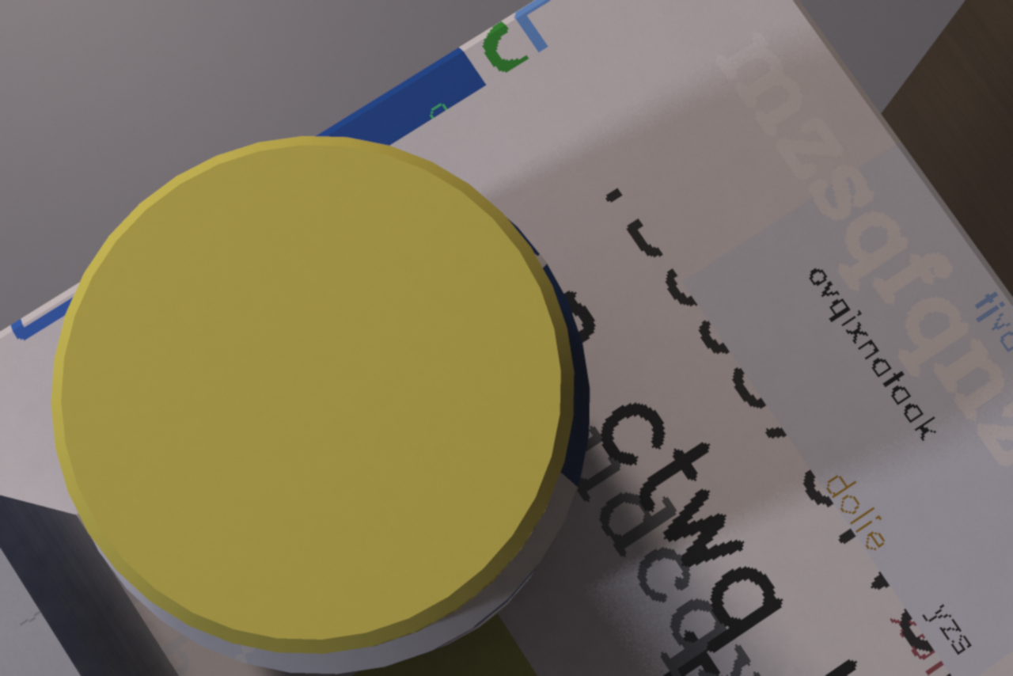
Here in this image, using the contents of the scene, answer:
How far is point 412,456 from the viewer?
23.5 cm

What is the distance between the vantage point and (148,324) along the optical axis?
238mm

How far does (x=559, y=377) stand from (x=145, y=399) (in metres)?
0.060

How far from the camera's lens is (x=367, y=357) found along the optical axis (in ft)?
0.778

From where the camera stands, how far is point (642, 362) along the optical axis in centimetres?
35.1

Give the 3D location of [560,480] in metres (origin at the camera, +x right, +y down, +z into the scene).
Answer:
(0.008, 0.022, 0.251)

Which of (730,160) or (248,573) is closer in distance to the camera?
(248,573)

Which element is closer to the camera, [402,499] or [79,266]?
[402,499]

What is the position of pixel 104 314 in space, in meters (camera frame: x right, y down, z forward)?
(-0.058, -0.003, 0.238)

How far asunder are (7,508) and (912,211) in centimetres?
19.8

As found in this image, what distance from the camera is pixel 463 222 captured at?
0.789 ft

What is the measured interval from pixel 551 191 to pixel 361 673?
110 millimetres

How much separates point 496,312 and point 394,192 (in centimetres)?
2.3

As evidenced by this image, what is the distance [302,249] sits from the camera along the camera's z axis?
24.0 centimetres

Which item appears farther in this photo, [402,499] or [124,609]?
[124,609]

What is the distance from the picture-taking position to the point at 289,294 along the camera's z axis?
0.239 meters

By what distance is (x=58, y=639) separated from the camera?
268 millimetres
